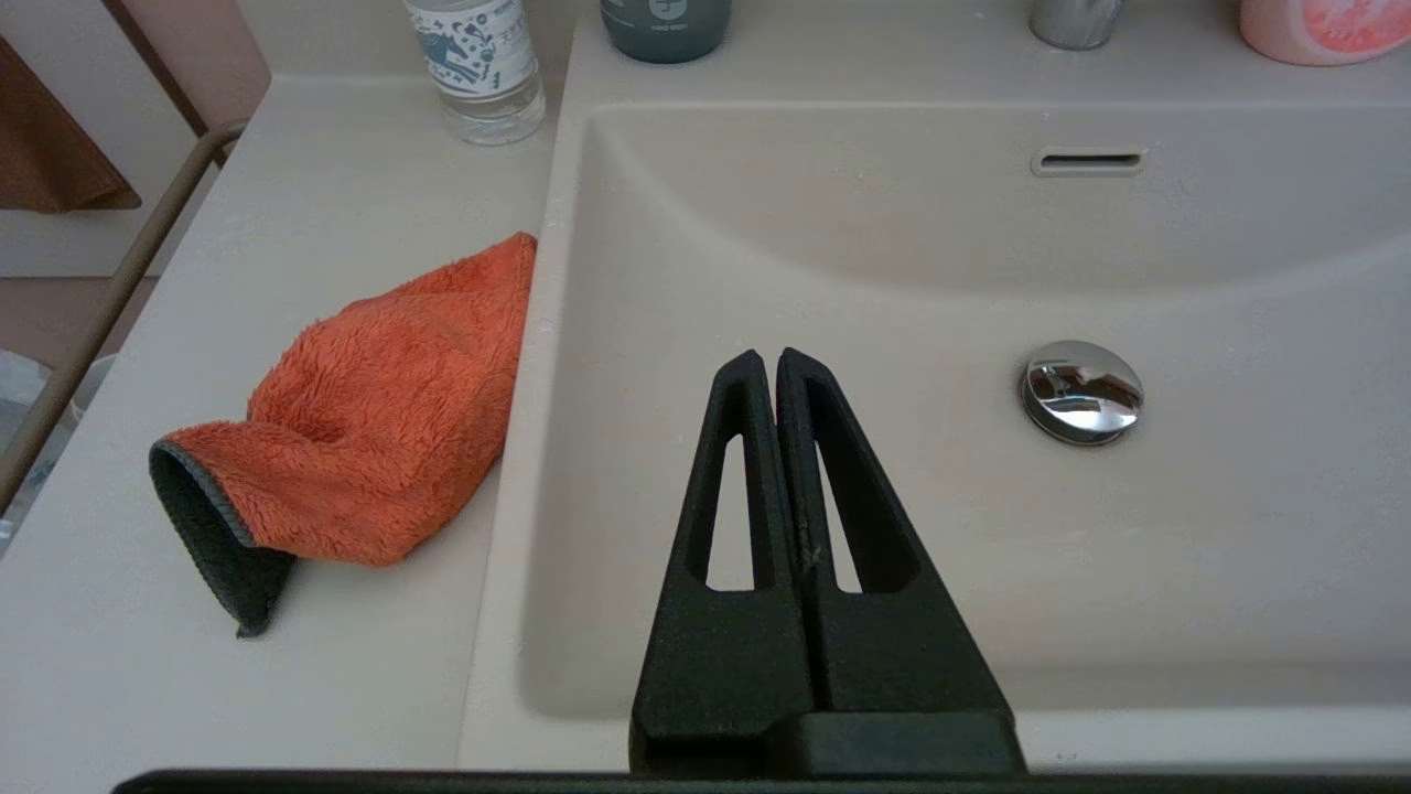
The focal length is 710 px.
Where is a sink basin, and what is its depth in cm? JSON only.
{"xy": [1173, 564], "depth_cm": 35.5}
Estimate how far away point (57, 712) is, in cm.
31.0
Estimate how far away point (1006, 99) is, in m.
0.432
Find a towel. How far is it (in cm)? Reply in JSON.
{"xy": [335, 478], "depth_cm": 27.2}
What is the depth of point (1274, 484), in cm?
38.3
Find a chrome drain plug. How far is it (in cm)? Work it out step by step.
Location: (1080, 387)
Edge pixels: (1023, 374), (1140, 413)
Size in pixels = √((1140 − 1023)² + (413 − 374)²) = 123 px
True size ≈ 6.7 cm
Depth = focal length × true size ÷ size in pixels = 710 × 6.7 ÷ 123 = 38.7 cm
